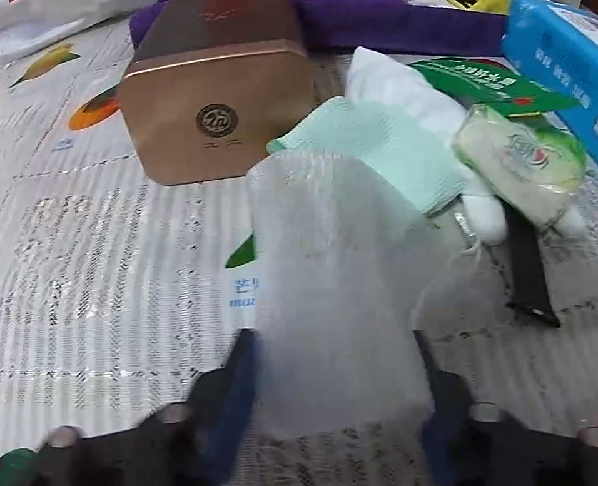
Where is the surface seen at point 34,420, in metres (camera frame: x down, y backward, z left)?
(0.067, -0.110, 0.102)

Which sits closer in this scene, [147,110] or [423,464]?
[423,464]

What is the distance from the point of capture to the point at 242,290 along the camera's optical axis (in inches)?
5.56

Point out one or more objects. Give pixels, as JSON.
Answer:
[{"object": "translucent mesh pouch", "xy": [329, 271]}]

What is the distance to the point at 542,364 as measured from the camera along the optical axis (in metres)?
0.115

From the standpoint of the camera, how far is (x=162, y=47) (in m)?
0.142

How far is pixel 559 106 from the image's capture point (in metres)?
0.137

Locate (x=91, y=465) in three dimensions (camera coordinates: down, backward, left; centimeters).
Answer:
(4.8, -6.5, 4.6)

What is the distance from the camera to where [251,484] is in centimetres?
10.1

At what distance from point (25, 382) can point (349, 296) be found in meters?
0.133

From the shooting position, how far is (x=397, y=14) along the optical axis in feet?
0.746

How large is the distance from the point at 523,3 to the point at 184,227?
0.273 meters

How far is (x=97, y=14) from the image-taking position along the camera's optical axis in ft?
1.046

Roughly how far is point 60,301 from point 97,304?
0.066 feet

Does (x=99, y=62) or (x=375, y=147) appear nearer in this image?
(x=375, y=147)

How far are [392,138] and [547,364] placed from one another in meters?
0.112

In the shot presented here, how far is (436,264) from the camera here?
14.3cm

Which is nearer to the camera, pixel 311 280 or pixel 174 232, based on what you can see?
pixel 311 280
